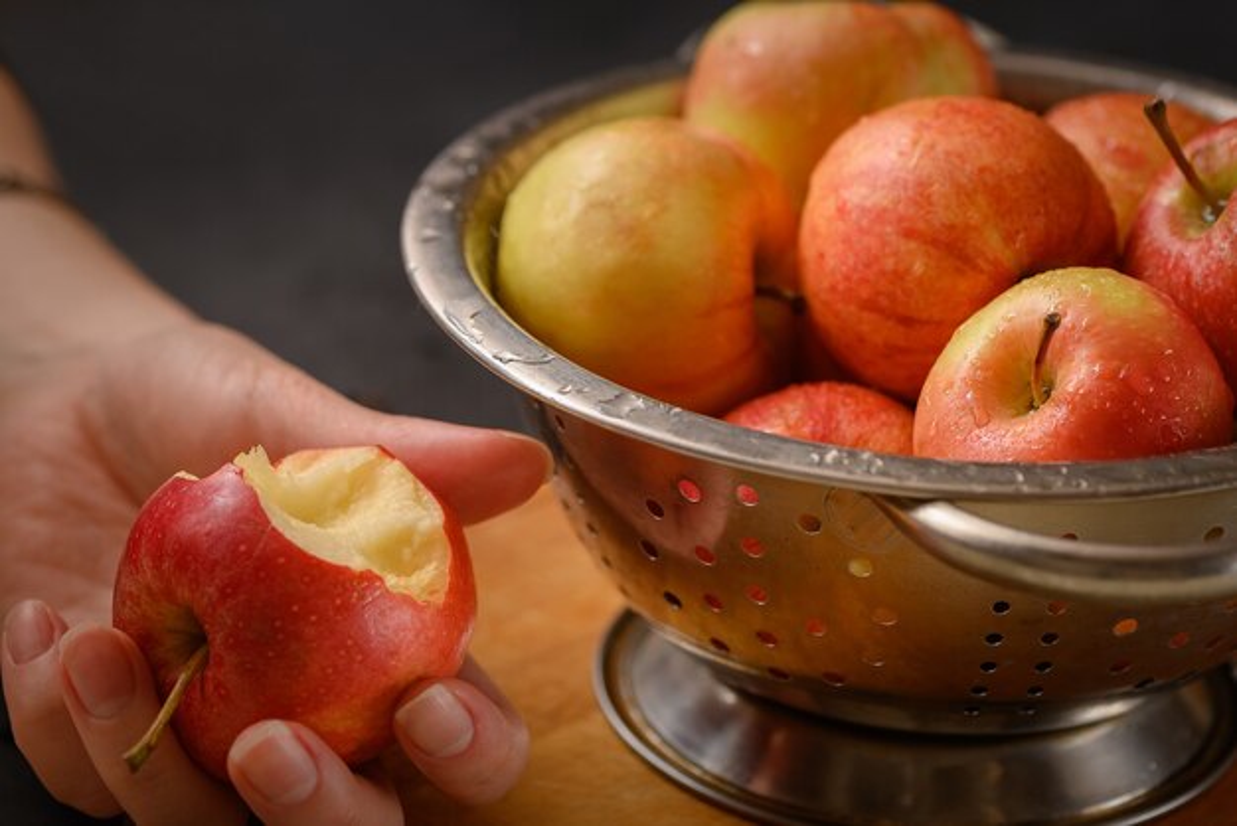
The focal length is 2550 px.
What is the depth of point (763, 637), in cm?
51.5
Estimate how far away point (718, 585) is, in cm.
51.1
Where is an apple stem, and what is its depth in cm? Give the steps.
Pixel: (164, 712)
Edges: (129, 769), (204, 643)
Size in pixels = sqrt((204 - 129)^2 + (769 - 643)^2) = 147 px
Real size ≈ 2.7 cm
Distance from the camera = focal length * real size / size in pixels = 2550 * 2.7 / 147 = 46.8 cm
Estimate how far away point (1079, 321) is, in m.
0.50
